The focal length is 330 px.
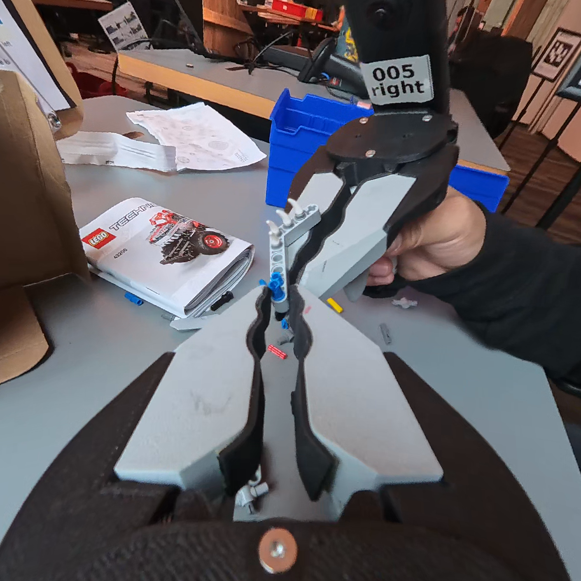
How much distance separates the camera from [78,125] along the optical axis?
1.205ft

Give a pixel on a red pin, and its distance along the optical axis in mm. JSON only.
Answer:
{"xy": [277, 351], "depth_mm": 250}

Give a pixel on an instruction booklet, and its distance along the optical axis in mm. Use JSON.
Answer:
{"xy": [168, 249], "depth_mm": 287}

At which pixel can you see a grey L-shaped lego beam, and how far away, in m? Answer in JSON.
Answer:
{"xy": [277, 257], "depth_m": 0.159}

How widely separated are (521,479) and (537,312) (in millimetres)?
137

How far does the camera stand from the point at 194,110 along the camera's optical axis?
64.4 cm

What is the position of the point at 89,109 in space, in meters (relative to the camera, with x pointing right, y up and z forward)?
(-0.348, 0.309, 0.594)

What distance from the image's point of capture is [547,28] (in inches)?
178.53

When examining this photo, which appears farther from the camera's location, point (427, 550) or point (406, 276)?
point (406, 276)

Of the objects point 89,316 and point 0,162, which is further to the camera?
point 89,316

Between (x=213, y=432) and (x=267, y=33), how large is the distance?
492.7cm

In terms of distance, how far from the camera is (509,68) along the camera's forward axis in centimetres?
251.7

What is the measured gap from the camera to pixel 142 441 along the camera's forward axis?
0.218 ft

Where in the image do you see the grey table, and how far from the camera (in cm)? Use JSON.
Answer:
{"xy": [14, 437], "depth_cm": 16.7}

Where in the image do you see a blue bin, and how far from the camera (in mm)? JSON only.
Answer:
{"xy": [296, 138], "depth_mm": 393}

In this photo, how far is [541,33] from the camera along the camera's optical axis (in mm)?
4547

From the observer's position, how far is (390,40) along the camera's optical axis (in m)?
0.186

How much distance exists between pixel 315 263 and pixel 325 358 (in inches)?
3.10

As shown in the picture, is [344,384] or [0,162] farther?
[0,162]

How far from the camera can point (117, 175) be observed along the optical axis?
1.409 ft

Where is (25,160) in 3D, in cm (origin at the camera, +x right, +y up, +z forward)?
(-16.6, 8.0, 21.1)

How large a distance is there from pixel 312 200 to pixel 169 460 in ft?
0.540
